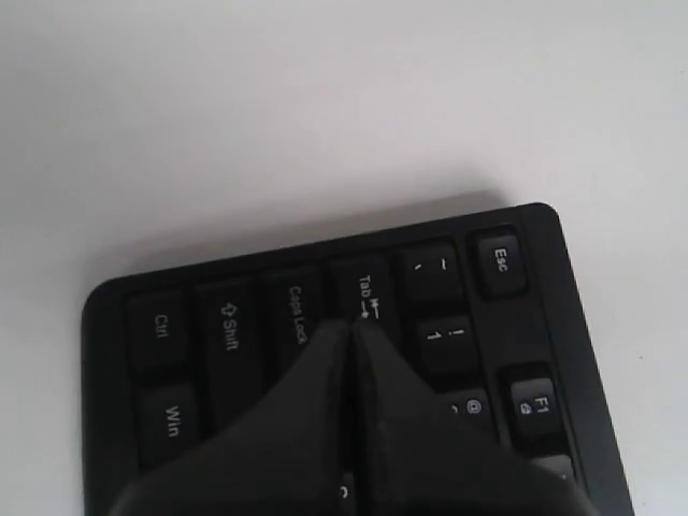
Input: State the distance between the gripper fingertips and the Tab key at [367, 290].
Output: about 3.4 centimetres
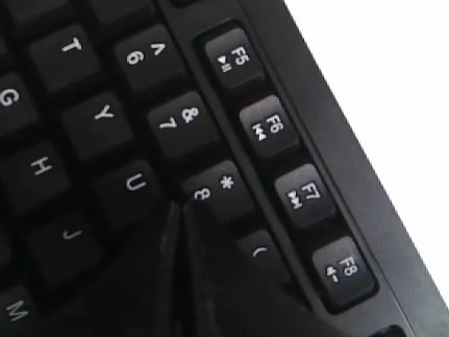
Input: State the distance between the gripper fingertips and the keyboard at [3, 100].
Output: about 6.0 centimetres
